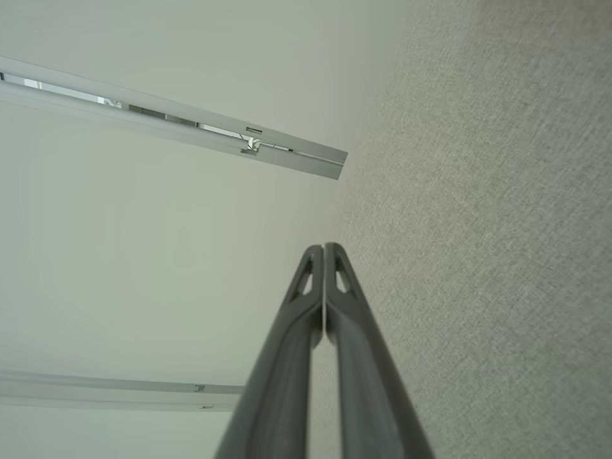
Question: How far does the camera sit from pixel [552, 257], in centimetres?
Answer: 14.0

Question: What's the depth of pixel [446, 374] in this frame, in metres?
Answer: 0.184

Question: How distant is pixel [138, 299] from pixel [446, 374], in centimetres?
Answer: 95.1

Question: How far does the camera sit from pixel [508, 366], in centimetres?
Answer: 15.0

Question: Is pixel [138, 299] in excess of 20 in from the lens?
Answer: yes

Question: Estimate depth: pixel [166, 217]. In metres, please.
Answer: 0.789

